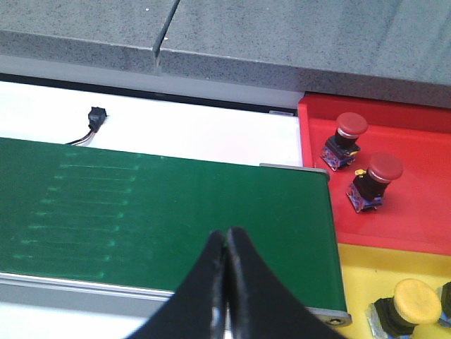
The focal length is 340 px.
> Please tell me the depth of the yellow-capped button at (413, 304) as seen from the camera.
A. 60 centimetres B. 29 centimetres
B. 29 centimetres
> Please tell me the depth of the red tray at (423, 233) as seen from the camera.
A. 90 centimetres B. 193 centimetres C. 415 centimetres D. 42 centimetres
D. 42 centimetres
> Please tell me the depth of the yellow tray at (367, 275) as seen from the camera.
A. 38 centimetres B. 26 centimetres C. 18 centimetres D. 13 centimetres
A. 38 centimetres
> Please tell me the depth of the small black connector at (94, 116) as seen from the camera.
A. 33 centimetres B. 50 centimetres C. 22 centimetres D. 77 centimetres
B. 50 centimetres
